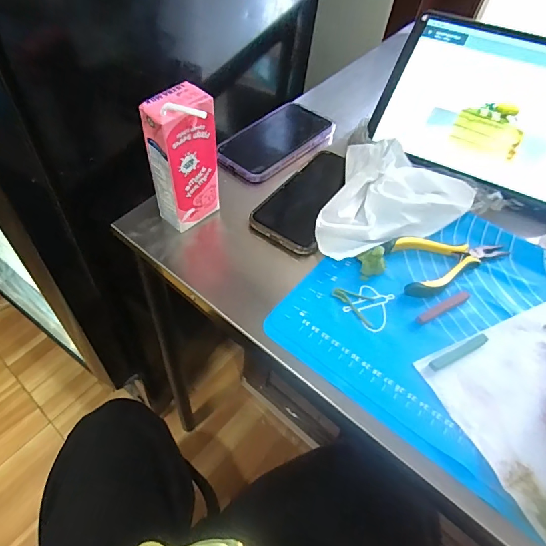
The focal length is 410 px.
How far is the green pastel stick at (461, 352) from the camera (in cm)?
33.9
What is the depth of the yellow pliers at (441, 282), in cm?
39.3
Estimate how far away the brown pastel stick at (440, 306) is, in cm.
36.1
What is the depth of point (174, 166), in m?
0.376
